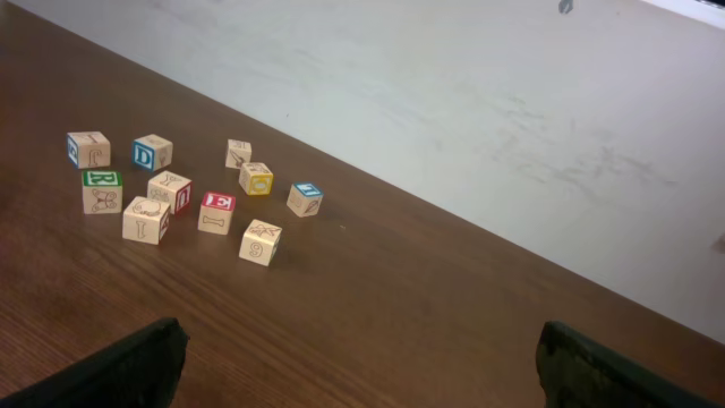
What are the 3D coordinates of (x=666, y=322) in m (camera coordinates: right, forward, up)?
(0.470, 0.556, -0.183)

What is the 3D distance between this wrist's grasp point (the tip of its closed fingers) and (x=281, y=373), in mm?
207

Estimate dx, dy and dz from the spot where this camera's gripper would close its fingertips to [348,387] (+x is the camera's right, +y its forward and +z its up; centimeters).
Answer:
(-0.8, 18.6, -10.6)

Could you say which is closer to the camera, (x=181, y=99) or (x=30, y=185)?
(x=30, y=185)

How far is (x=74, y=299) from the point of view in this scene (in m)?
0.27

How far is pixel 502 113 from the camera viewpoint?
547mm

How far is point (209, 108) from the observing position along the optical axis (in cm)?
66.2

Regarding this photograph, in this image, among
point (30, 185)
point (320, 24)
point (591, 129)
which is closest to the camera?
point (30, 185)

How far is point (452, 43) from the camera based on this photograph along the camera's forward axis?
1.755 feet

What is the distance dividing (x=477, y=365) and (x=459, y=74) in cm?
40.1

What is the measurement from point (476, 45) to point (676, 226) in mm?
388

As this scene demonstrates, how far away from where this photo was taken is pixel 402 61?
22.33 inches

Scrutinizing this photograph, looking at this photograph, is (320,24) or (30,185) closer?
(30,185)

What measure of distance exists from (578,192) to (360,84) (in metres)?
0.38

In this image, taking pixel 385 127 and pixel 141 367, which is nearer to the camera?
pixel 141 367

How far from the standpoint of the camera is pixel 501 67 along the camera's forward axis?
1.722 ft

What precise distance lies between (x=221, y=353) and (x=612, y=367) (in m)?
0.26

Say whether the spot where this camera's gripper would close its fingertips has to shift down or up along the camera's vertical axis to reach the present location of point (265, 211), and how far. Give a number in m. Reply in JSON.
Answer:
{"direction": "up", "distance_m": 0.025}

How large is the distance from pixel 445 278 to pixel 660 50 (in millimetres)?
395

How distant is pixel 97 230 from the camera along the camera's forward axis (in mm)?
328

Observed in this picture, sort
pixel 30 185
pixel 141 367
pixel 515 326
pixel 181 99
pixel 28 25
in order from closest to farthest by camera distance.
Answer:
1. pixel 141 367
2. pixel 30 185
3. pixel 515 326
4. pixel 181 99
5. pixel 28 25

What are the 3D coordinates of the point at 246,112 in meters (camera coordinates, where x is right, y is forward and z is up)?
(-0.214, 0.694, 0.171)

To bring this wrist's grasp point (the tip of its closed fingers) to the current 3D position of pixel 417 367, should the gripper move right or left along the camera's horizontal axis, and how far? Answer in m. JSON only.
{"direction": "right", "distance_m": 0.051}

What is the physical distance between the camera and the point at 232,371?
0.26m

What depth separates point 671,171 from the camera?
0.50 m

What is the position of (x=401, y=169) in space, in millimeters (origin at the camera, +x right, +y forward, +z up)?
(72, 631, 57)

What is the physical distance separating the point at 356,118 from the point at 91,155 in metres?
0.38
